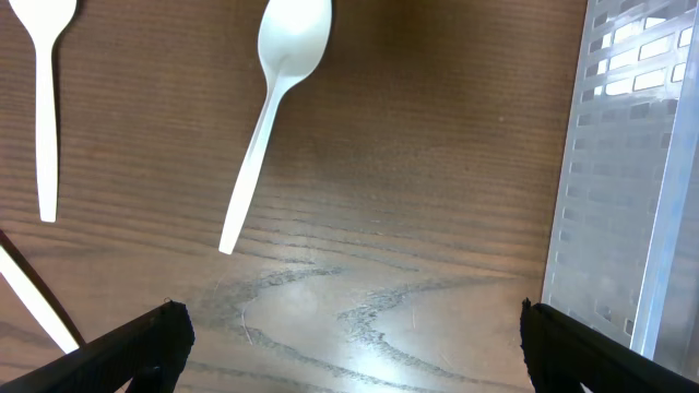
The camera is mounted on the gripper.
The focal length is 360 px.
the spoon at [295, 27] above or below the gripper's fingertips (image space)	above
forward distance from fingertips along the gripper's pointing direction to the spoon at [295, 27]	6 inches
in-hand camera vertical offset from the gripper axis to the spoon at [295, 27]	up 3 inches
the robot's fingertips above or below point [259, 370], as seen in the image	above
